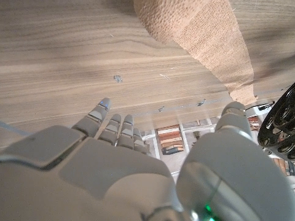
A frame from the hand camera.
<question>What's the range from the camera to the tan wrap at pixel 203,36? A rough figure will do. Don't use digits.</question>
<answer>Twenty-two centimetres</answer>
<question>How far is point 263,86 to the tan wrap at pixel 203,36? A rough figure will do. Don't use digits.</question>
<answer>Forty-eight centimetres</answer>
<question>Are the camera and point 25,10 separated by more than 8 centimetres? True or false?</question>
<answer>True</answer>
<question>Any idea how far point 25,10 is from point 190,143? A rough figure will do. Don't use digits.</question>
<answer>Seventy-seven centimetres</answer>
